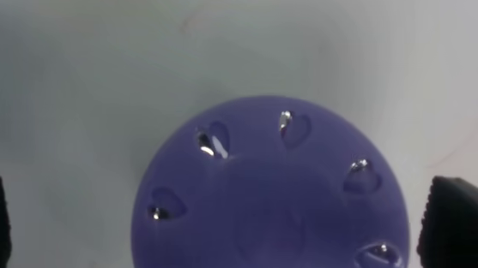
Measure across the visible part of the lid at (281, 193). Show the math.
Real size: about 7.0 cm
Edges: (136, 193), (402, 193)
Apparent size = 402 - 136 = 266 px
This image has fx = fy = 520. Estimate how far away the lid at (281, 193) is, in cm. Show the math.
Distance from the camera = focal length * real size / apparent size = 520 * 7.0 / 266 = 13.7 cm
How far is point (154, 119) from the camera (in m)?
0.188
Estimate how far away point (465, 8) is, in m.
0.195
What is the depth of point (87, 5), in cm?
19.4
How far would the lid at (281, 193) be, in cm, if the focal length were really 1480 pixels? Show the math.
Distance from the camera = focal length * real size / apparent size = 1480 * 7.0 / 266 = 38.9 cm
